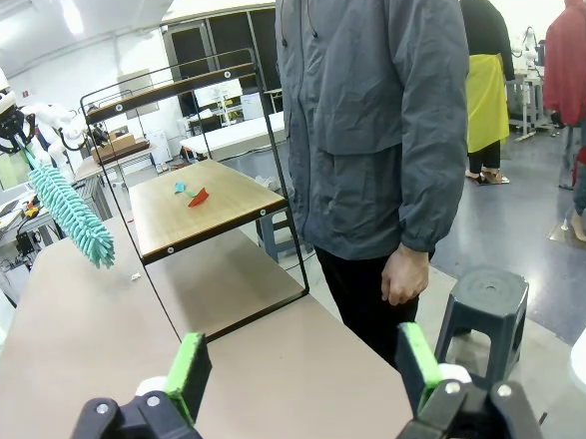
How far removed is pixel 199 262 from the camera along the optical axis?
2.323 ft

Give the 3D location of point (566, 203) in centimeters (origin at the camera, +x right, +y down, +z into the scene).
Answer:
(198.7, -14.2, 207.7)

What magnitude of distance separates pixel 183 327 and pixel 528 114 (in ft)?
15.725

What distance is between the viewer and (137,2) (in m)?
3.949

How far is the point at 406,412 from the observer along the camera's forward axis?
0.322m

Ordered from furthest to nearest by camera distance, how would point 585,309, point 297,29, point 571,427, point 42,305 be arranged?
point 585,309
point 571,427
point 42,305
point 297,29

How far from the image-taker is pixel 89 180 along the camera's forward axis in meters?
2.278

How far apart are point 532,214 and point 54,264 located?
262.0cm

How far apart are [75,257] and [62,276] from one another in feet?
0.336

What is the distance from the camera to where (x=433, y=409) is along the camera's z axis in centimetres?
8.4

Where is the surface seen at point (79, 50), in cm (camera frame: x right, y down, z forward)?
(-346.2, -280.5, 468.4)

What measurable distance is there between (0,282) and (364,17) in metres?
2.532

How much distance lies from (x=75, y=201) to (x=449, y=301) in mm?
1121

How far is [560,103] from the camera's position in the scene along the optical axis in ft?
4.780

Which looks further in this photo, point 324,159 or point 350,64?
point 324,159

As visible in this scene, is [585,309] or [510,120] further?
[510,120]

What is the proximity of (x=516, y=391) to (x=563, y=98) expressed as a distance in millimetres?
2034

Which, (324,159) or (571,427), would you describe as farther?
(571,427)

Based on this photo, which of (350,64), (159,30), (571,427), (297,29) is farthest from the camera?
(159,30)

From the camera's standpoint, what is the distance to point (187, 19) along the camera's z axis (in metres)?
5.412

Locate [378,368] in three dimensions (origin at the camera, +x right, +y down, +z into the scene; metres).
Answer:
(0.101, 0.173, 0.386)

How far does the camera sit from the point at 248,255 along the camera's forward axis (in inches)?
27.40

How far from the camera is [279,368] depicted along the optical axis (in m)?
0.419
